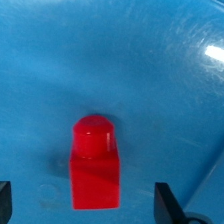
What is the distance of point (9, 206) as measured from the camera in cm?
15.1

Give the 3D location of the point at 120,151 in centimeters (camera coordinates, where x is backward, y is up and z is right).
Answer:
(-19.1, -2.8, 0.6)

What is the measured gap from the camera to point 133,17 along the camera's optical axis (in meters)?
0.16

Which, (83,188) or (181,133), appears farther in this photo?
(181,133)

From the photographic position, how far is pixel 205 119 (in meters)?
0.19

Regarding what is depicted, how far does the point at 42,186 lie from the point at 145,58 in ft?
0.40

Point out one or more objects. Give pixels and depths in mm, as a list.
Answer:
- small red block (94, 165): 153 mm
- blue tray (3, 58): 158 mm

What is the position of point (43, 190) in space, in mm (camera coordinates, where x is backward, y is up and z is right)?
(-199, -60, -53)

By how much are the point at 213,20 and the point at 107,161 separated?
0.11 metres

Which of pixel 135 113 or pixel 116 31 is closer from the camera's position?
pixel 116 31

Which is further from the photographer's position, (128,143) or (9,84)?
(128,143)

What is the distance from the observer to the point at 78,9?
5.96 inches

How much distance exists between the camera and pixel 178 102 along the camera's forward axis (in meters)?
0.18

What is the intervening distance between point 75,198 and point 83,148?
0.03 m

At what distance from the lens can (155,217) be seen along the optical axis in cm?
15.1

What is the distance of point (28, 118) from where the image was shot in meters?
0.17

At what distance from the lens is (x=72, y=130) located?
0.18m

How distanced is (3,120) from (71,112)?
4.8cm
